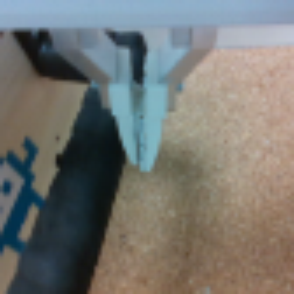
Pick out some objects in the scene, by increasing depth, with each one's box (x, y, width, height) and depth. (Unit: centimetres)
black foam tube: [7, 88, 119, 206], 15.8 cm
wooden board: [0, 35, 88, 259], 24.7 cm
wooden board: [91, 49, 203, 245], 31.3 cm

